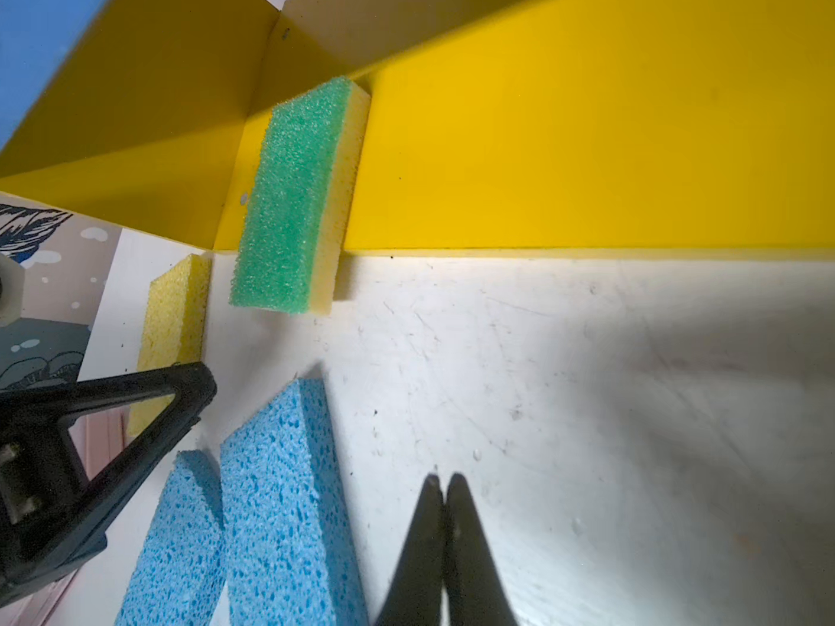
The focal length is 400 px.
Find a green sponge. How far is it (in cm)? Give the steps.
Pixel: (295, 194)
Edge pixels: (278, 311), (322, 84)
Span in pixels = sqrt((322 - 278)**2 + (311 - 84)**2) = 231 px
Physical span ~ 11.5 cm
Distance = focal length * physical span / span in pixels = 400 * 11.5 / 231 = 19.9 cm
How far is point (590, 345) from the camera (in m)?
0.132
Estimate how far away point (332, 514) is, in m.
0.171
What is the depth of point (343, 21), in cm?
25.9
